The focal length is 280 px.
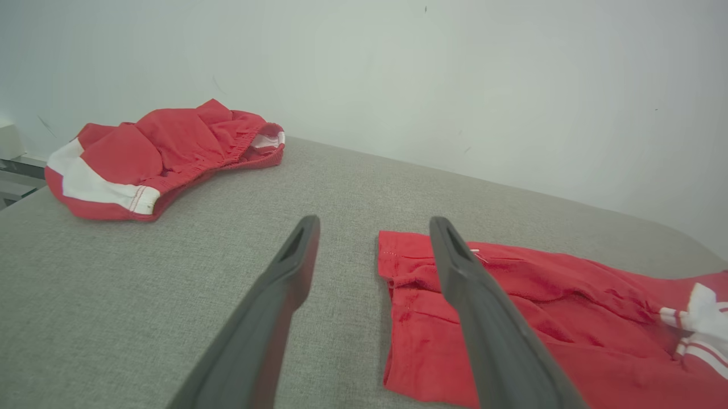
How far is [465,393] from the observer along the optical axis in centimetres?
16.7

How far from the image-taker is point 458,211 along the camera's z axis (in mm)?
345

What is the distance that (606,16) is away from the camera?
0.496 meters

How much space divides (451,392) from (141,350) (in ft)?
0.637

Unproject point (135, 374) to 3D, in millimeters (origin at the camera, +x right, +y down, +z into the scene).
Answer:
(-136, 94, 154)

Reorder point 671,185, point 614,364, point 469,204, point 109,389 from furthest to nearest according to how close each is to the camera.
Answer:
point 671,185 > point 469,204 > point 614,364 > point 109,389

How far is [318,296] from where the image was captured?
0.210m

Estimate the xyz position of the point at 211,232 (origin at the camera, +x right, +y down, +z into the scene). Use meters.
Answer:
(-0.136, 0.015, 0.241)

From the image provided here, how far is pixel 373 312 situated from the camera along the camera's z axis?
0.685 feet

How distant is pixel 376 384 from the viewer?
0.174m

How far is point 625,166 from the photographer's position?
65.2cm

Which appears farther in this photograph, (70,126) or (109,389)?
(70,126)

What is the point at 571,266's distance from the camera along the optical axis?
26.1 cm

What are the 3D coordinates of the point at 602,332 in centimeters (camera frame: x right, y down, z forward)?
(19.9, 9.9, 22.2)

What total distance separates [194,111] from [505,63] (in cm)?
57.1

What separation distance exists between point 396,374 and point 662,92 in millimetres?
825

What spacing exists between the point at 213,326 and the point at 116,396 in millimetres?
60

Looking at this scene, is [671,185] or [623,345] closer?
[623,345]

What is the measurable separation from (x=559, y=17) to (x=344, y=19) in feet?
1.351

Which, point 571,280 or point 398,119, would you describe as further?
point 398,119

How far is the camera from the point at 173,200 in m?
0.264

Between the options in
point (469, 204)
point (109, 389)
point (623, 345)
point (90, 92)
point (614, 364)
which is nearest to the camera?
point (109, 389)

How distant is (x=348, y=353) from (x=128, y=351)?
13.7 cm
